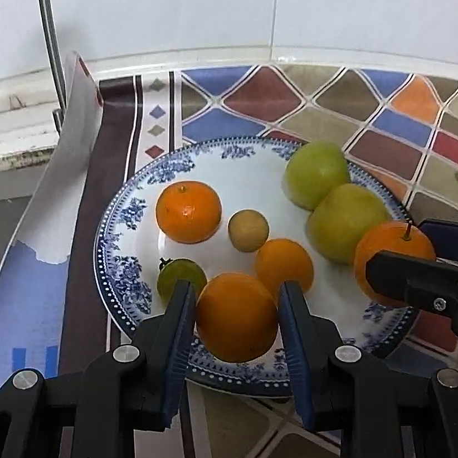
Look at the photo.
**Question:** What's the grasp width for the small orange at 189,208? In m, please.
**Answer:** 0.042 meters.

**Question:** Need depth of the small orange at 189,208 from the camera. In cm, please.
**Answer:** 20.8 centimeters.

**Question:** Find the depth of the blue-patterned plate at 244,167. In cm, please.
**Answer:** 28.2 centimeters.

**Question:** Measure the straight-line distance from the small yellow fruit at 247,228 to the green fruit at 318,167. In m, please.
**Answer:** 0.065 meters.

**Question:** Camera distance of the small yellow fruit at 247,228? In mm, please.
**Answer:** 211 millimeters.

